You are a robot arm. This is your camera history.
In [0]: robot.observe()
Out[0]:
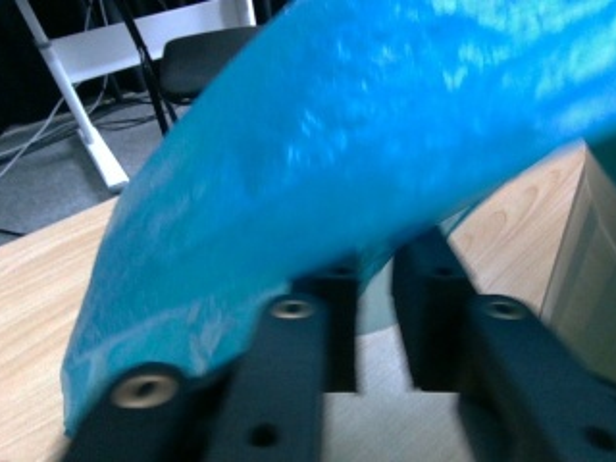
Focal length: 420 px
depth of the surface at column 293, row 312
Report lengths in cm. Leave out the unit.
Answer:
7.6
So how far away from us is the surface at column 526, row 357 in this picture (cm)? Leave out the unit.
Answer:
6.0
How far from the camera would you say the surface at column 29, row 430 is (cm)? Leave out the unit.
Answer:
24.7
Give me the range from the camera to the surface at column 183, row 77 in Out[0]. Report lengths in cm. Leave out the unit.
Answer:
104.1
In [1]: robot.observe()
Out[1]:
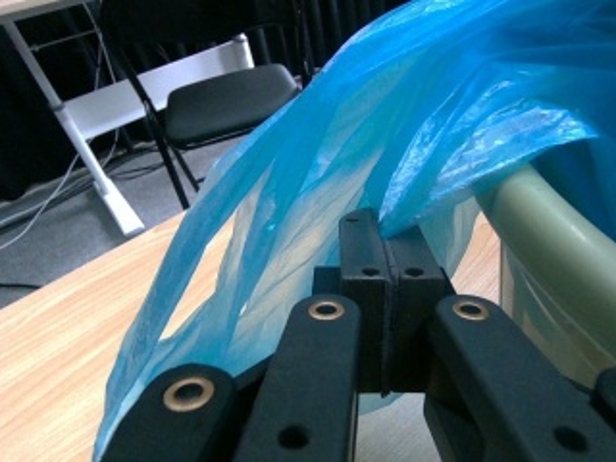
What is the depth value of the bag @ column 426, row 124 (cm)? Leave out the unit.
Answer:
11.3
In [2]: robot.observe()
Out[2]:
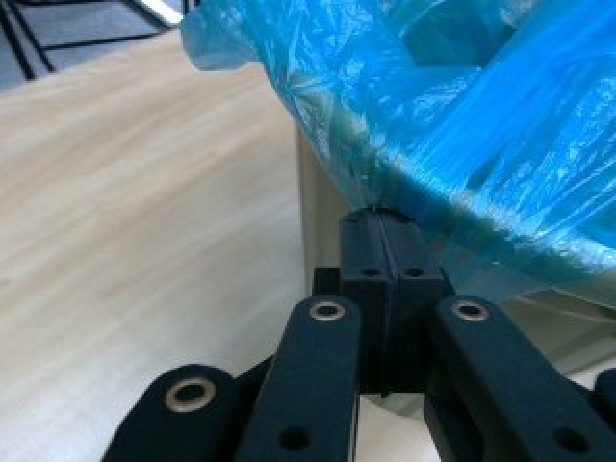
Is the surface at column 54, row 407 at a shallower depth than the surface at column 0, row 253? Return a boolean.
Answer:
True
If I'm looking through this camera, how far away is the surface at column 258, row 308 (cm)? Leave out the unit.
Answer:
28.4
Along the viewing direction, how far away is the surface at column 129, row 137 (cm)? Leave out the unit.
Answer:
37.7
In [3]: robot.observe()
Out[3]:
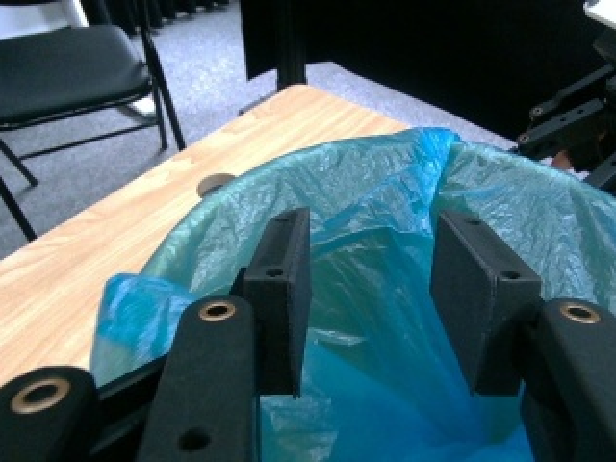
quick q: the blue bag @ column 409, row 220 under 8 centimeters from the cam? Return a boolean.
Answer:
False
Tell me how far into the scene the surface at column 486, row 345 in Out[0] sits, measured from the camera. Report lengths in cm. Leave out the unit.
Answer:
6.4
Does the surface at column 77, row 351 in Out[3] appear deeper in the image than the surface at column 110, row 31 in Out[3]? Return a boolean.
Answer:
False
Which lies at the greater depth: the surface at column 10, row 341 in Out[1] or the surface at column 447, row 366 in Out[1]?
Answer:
surface at column 10, row 341 in Out[1]
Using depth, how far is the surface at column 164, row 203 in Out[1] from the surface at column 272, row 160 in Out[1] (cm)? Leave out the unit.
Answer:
162.6
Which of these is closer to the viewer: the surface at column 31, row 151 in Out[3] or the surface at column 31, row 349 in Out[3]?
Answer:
surface at column 31, row 349 in Out[3]
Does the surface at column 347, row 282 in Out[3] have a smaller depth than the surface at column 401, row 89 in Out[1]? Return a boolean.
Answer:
False
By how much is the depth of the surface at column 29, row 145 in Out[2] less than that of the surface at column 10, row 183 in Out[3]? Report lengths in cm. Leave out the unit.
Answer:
102.6
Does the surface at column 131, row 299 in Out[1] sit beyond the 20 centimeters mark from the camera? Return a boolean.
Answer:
True
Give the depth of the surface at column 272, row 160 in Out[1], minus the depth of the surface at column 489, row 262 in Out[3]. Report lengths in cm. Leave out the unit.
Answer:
5.1
